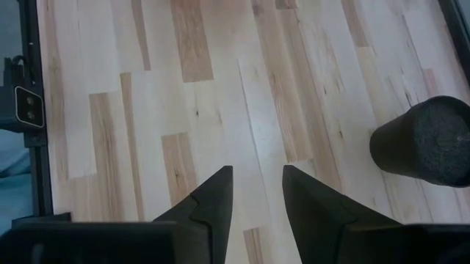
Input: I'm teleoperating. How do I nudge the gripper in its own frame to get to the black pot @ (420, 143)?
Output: Right by 9.1 inches, down by 2.6 inches and forward by 7.5 inches
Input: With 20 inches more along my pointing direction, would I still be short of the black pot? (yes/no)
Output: No
